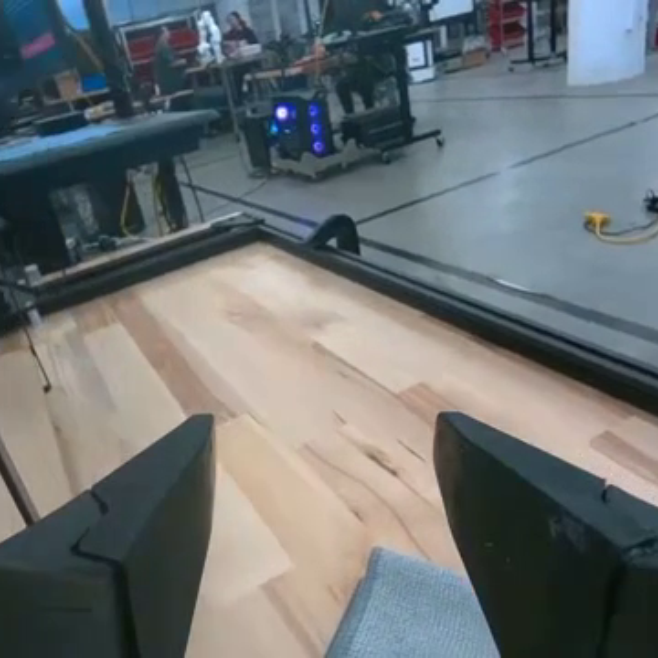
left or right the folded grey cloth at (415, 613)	right
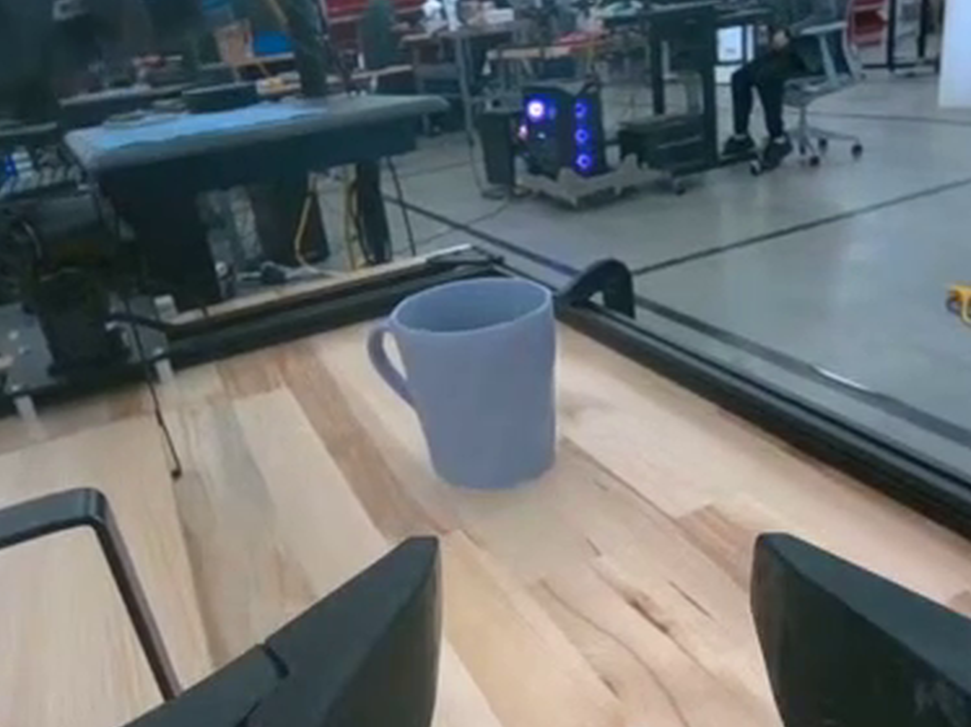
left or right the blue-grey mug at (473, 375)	left
